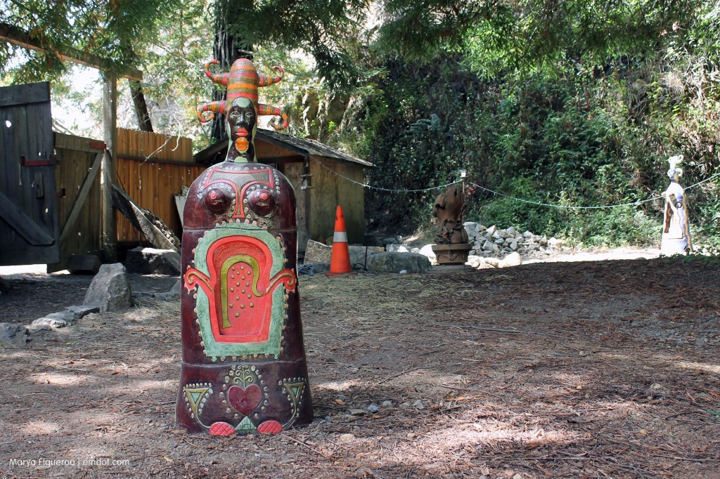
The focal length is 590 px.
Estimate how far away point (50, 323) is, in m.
4.887
